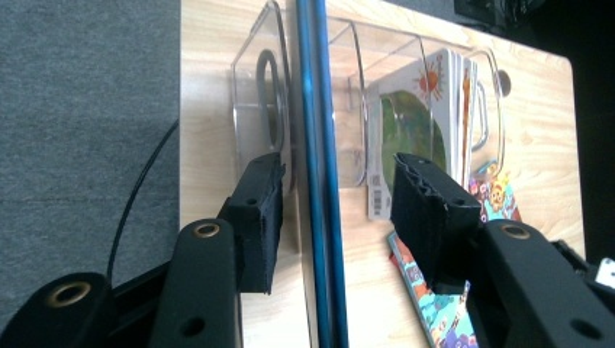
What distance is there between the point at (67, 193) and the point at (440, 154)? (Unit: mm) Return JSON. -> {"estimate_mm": 892}
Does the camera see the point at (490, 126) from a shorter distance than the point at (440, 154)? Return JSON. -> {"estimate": false}
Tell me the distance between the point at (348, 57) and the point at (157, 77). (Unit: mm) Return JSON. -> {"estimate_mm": 700}
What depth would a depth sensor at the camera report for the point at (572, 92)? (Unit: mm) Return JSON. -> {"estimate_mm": 680}
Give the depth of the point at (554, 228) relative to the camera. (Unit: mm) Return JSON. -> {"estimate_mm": 621}
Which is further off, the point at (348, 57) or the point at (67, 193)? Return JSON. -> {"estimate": "point at (67, 193)"}
